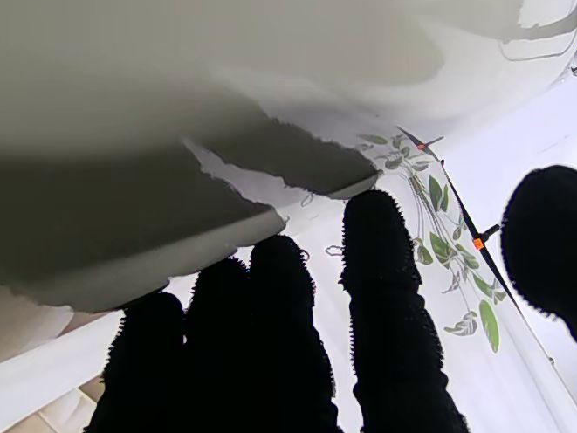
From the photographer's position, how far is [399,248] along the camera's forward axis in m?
0.113

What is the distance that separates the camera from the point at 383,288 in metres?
0.106

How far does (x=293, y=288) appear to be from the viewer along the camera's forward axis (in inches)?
4.53

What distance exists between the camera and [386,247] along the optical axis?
0.113 meters

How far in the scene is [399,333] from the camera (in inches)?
3.92

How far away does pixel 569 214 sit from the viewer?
7.0 centimetres

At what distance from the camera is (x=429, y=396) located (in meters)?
0.091

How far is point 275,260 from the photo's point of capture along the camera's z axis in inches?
4.70

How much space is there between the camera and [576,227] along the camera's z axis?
6.8 cm

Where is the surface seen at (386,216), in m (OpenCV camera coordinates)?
(0.024, 0.000, 0.118)
